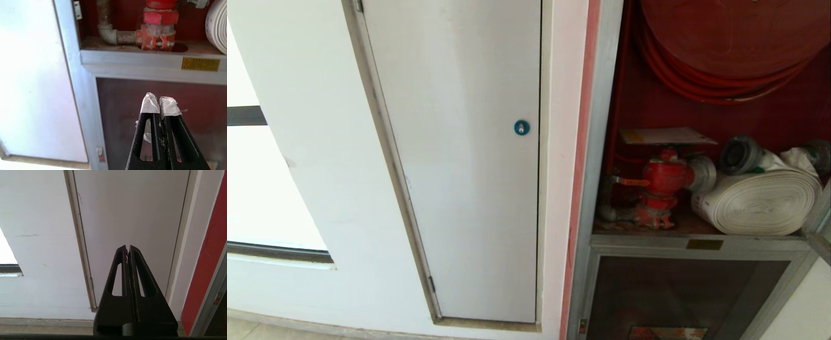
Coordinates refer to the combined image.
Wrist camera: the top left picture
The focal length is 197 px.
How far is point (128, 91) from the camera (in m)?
0.565
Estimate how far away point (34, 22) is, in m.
0.695
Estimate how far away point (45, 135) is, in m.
1.056
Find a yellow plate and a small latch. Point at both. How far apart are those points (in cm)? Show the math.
Yellow plate: at (200, 63), depth ≈ 49.3 cm
Small latch: at (100, 154), depth ≈ 74.7 cm
Gap in the image plane ≈ 41.8 cm
Depth gap = 74.7 − 49.3 = 25.4 cm
Distance = √(gap in the image plane² + depth gap²) = √(41.8² + 25.4²) = 48.9 cm
